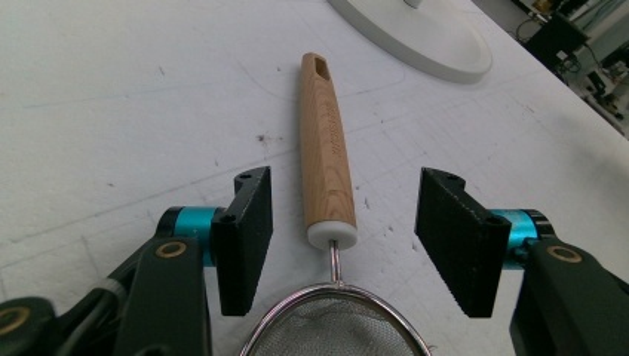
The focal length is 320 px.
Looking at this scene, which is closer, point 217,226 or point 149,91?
point 217,226

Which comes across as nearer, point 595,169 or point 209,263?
point 209,263

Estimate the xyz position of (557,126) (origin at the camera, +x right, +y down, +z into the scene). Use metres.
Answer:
(0.257, -0.054, 0.338)

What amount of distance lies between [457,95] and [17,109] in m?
0.285

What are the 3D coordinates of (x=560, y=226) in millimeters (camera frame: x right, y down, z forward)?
(172, 34, 224)

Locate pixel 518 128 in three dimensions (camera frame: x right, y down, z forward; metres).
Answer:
(0.186, -0.045, 0.292)

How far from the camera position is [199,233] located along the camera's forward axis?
74mm

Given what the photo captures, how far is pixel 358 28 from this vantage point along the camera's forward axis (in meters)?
0.265

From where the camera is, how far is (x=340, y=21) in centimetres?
26.2

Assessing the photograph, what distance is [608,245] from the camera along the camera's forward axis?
23.8 cm

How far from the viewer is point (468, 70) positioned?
0.946ft

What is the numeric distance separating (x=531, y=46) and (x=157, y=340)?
3.185 m

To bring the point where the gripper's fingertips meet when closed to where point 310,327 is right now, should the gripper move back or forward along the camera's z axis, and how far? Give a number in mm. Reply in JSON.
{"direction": "back", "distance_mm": 20}

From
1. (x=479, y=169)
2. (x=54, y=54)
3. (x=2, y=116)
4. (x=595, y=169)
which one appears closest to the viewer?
(x=2, y=116)

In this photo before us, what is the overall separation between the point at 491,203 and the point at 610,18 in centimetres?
327.0

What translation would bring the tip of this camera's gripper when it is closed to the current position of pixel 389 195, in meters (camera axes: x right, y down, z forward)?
(0.030, 0.002, 0.055)

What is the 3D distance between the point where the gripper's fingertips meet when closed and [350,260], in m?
0.036

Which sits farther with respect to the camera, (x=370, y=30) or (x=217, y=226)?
(x=370, y=30)

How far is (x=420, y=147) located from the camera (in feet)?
0.675

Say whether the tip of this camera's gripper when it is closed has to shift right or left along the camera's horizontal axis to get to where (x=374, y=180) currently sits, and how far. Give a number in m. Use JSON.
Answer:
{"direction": "right", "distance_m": 0.022}

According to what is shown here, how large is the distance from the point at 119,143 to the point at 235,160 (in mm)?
44

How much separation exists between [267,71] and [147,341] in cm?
16.4

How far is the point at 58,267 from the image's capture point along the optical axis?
0.304 feet

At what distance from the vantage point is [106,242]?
10.1 centimetres

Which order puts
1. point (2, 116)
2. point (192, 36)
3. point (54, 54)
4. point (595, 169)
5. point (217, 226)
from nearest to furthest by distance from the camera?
1. point (217, 226)
2. point (2, 116)
3. point (54, 54)
4. point (192, 36)
5. point (595, 169)

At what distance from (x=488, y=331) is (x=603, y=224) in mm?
188

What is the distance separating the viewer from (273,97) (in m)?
0.174
